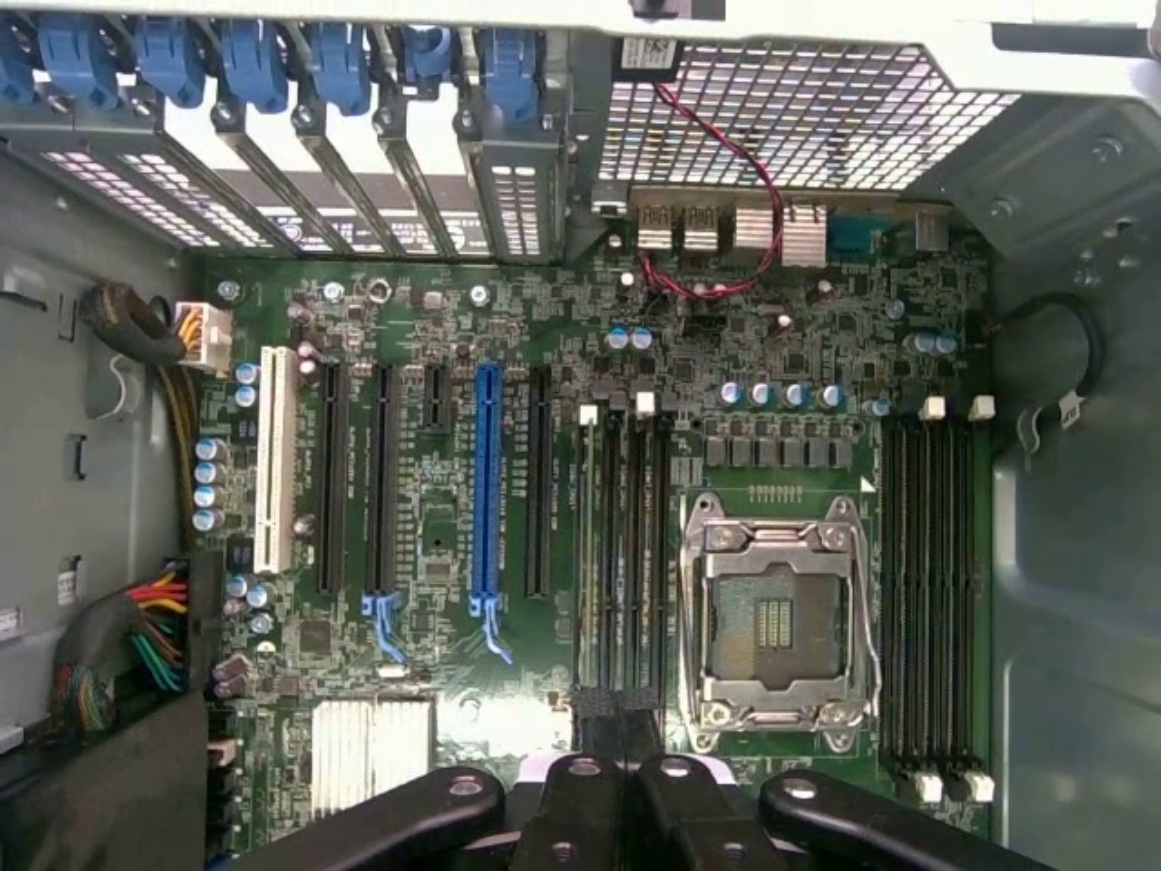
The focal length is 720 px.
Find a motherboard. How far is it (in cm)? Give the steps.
Position in the image: (501, 490)
Edges: (224, 553), (986, 533)
Span in the image = √((986 - 224)² + (553 - 533)²) = 762 px
Physical span ≈ 30.9 cm
Distance = focal length × physical span / span in the image = 720 × 30.9 / 762 = 29.2 cm
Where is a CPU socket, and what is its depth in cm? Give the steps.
Position in the image: (775, 648)
Edges: (780, 519), (780, 728)
Span in the image = 728 - 519 = 209 px
Physical span ≈ 8.3 cm
Distance = focal length × physical span / span in the image = 720 × 8.3 / 209 = 28.6 cm
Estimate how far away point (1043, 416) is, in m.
0.27
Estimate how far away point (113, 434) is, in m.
0.24
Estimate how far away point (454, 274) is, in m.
0.29
